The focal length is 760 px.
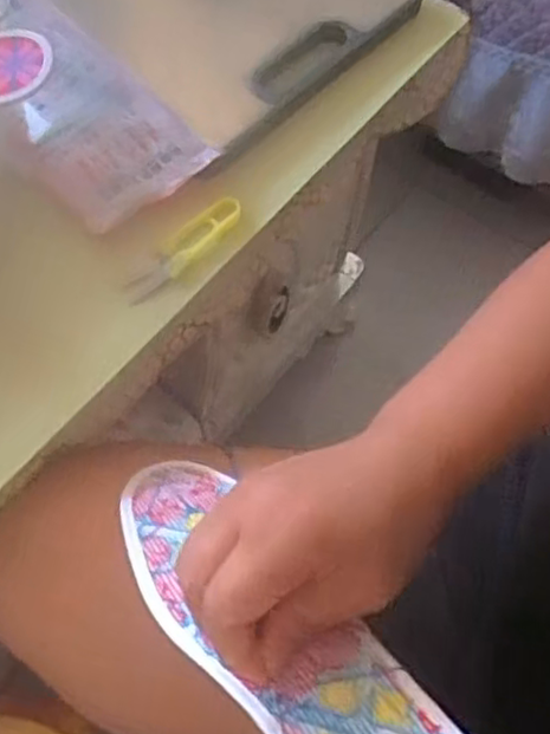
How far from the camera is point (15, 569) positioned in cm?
39.4

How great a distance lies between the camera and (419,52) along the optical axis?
1.830ft

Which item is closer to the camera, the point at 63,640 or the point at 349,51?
the point at 63,640

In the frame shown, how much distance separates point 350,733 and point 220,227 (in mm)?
274

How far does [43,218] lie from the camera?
17.04 inches

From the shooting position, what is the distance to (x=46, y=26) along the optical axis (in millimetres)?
511

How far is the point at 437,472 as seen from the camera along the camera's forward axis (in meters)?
0.351

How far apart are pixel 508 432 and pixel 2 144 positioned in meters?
0.331

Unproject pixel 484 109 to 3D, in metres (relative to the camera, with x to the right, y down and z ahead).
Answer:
(0.248, -0.313, 0.913)

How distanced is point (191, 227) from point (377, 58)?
0.209 metres

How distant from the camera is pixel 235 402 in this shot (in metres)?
0.811

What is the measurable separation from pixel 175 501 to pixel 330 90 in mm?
308

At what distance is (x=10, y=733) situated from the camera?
550 mm

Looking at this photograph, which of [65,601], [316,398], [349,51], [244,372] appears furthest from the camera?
[316,398]

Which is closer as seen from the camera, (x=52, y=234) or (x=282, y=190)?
(x=52, y=234)

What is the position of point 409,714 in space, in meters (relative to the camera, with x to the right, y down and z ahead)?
(0.050, 0.134, 0.334)

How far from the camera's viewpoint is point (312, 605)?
0.326 metres

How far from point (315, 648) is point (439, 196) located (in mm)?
955

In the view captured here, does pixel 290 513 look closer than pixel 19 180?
Yes

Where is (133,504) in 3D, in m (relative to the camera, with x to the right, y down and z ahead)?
(-0.077, 0.071, 0.412)

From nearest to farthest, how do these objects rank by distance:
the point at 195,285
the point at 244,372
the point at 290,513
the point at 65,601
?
1. the point at 290,513
2. the point at 65,601
3. the point at 195,285
4. the point at 244,372

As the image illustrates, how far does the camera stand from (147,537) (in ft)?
1.310

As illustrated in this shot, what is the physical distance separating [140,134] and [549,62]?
553 millimetres
